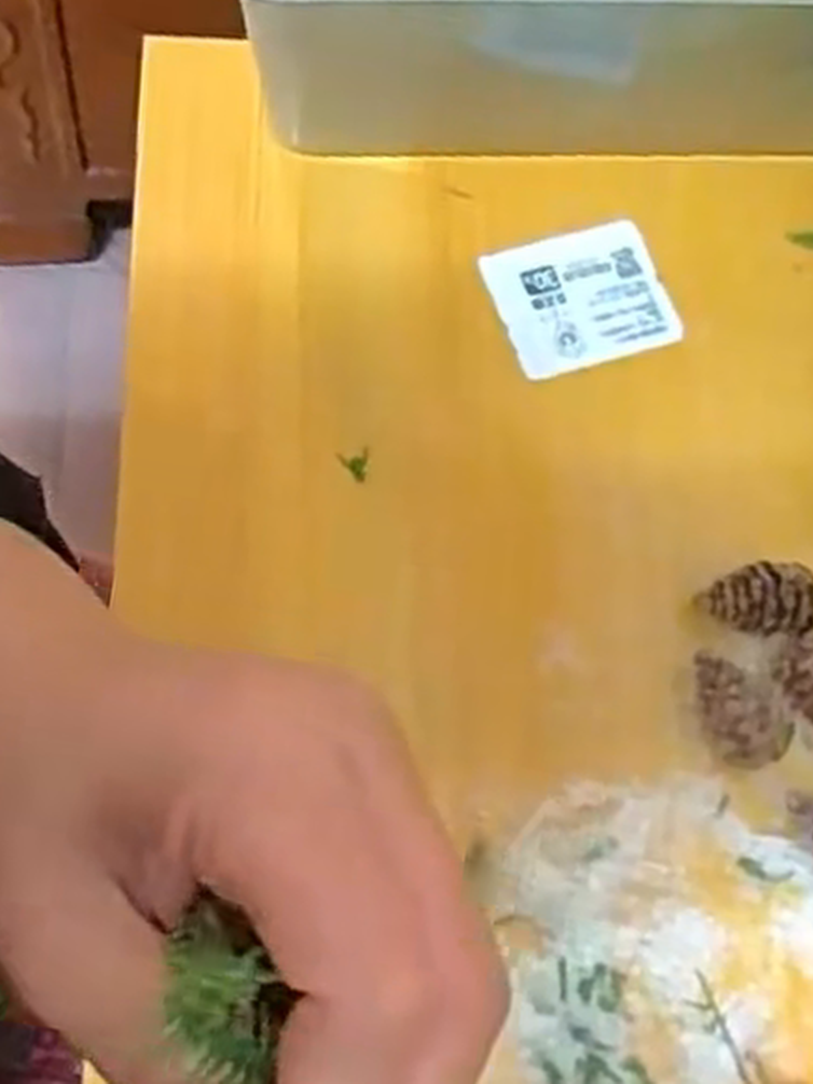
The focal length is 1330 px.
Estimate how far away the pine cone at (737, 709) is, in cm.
38.7
